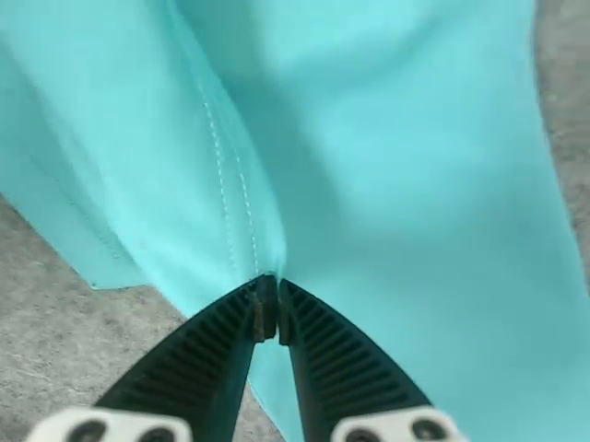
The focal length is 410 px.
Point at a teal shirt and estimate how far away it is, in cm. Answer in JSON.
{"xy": [396, 148], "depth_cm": 14.5}
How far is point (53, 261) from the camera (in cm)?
17.8
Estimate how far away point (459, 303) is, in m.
0.17
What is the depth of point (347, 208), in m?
0.15
